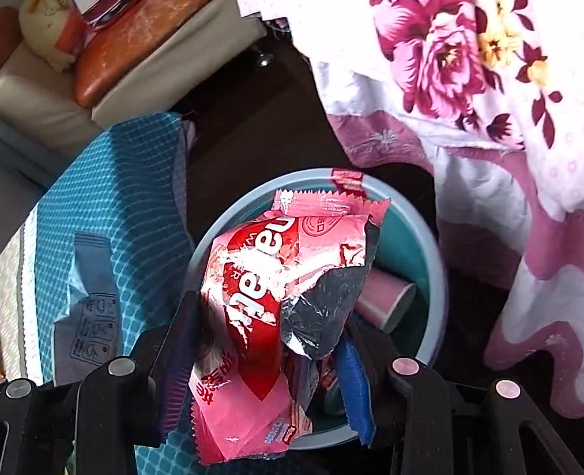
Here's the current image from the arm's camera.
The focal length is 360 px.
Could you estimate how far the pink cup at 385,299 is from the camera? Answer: about 0.396m
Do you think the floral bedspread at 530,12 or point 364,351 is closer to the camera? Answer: point 364,351
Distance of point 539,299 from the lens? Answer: about 0.240m
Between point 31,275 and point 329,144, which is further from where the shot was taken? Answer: point 329,144
